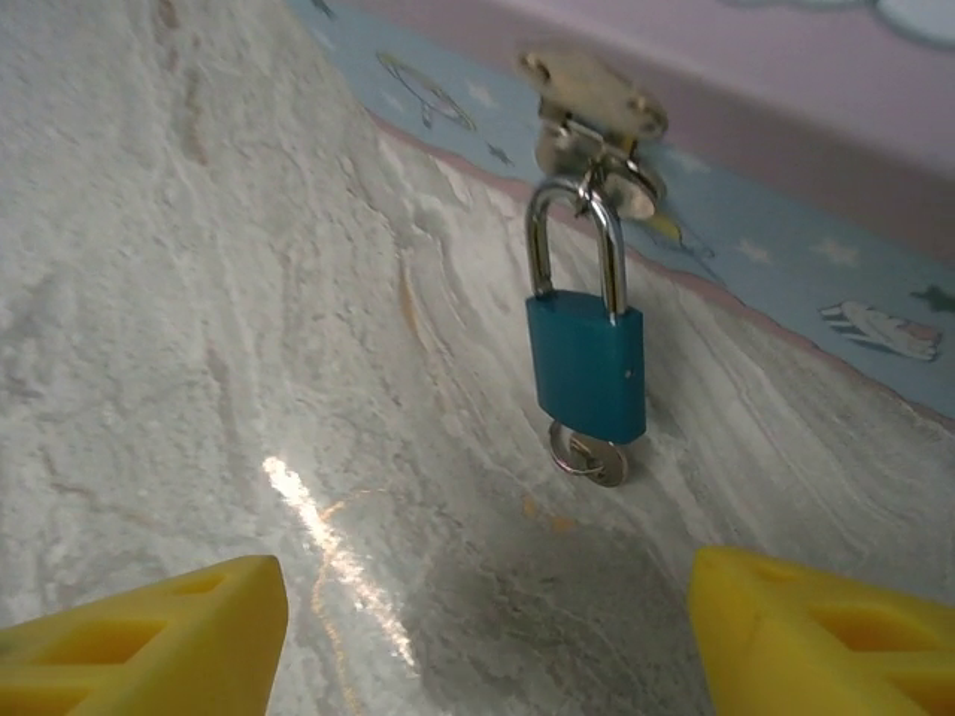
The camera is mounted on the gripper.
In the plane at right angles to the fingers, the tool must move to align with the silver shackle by 1 cm to the right and 6 cm up.
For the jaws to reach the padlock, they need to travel 2 cm to the right, 3 cm up and 2 cm forward.
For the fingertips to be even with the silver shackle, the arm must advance 2 cm.
